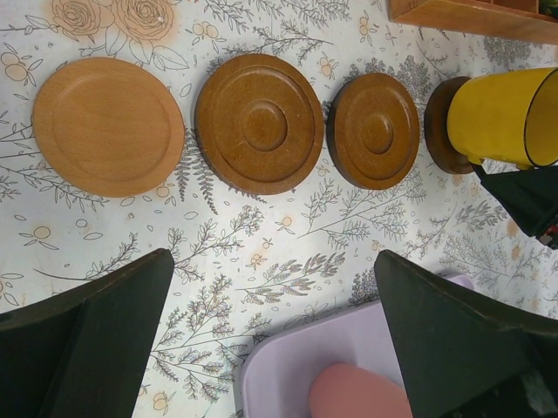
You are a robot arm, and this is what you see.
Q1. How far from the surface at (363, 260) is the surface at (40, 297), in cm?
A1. about 26.6cm

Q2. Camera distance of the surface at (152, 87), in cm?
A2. about 22.9cm

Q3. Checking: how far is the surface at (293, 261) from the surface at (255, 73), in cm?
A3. about 15.8cm

